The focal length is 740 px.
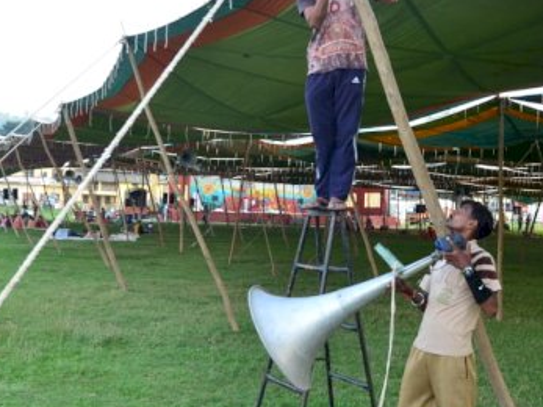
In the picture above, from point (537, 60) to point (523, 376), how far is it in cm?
305

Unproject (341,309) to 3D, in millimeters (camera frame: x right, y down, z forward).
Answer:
(293, 435, 3033)

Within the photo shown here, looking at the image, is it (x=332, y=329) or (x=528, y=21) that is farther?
(x=528, y=21)

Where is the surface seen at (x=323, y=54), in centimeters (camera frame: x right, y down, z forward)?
(26, -75, 367)

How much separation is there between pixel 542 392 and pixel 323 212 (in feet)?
8.39

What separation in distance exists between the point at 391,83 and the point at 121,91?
6.40 metres

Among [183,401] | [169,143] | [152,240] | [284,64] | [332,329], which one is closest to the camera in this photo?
[332,329]

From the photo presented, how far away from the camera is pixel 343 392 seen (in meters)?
5.19

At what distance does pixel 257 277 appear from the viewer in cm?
1284

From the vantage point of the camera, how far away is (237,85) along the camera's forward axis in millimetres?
8578

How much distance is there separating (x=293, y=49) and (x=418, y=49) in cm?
119

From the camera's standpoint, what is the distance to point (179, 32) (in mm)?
6587

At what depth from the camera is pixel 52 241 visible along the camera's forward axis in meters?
20.1

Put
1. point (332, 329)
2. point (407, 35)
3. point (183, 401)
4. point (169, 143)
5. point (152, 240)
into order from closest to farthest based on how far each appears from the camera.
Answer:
1. point (332, 329)
2. point (183, 401)
3. point (407, 35)
4. point (169, 143)
5. point (152, 240)

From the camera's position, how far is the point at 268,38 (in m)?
6.71

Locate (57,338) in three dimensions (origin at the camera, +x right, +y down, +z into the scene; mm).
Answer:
(-1924, 1227, 7037)

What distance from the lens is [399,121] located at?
11.7 ft

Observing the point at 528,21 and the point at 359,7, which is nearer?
the point at 359,7

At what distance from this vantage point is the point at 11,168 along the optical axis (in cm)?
2690

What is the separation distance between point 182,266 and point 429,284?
1152cm

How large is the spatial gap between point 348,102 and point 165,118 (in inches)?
302

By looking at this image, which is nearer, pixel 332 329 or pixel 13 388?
pixel 332 329

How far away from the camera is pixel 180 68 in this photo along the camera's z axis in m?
7.89
